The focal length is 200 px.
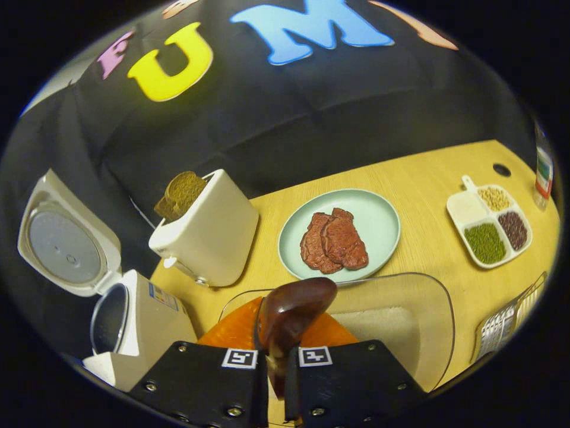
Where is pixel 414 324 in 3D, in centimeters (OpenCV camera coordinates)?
(15.6, 14.4, 14.7)

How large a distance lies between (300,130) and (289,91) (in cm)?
11.0

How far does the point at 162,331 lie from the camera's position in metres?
0.178

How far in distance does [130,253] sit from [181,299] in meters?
0.555

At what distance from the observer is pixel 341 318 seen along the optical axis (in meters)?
0.202

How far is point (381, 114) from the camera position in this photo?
330 millimetres

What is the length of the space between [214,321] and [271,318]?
286 millimetres

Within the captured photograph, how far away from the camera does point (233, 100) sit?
368mm

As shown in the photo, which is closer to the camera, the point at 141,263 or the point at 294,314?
the point at 294,314

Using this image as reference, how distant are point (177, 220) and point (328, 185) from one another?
0.336 m

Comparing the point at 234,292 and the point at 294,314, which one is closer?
the point at 294,314

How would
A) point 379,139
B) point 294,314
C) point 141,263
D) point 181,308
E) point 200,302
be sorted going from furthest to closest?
point 141,263, point 379,139, point 200,302, point 181,308, point 294,314

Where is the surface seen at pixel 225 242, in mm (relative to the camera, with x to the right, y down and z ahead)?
(-104, 56, 317)

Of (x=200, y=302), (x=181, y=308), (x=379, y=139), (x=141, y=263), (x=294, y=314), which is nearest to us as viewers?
(x=294, y=314)

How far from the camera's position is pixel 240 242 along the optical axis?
1.159 feet

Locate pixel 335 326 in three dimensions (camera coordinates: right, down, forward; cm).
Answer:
(3.1, 7.6, 9.3)

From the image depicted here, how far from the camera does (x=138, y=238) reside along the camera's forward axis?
0.625 meters

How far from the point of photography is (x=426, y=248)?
0.214 metres

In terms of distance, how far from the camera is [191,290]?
0.365 metres

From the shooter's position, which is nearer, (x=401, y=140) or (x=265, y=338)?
(x=265, y=338)

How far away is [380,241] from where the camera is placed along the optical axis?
256mm

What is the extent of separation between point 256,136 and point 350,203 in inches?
11.31

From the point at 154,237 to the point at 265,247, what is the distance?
214 mm
